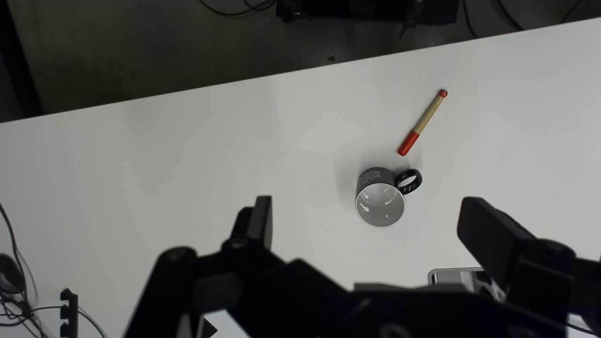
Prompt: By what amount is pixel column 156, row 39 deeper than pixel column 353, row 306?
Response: 4.8 feet

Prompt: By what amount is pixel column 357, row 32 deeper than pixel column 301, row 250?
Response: 2.1 feet

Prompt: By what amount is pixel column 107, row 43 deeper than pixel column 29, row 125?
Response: 2.6 feet

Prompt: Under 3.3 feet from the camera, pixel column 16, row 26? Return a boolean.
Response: false

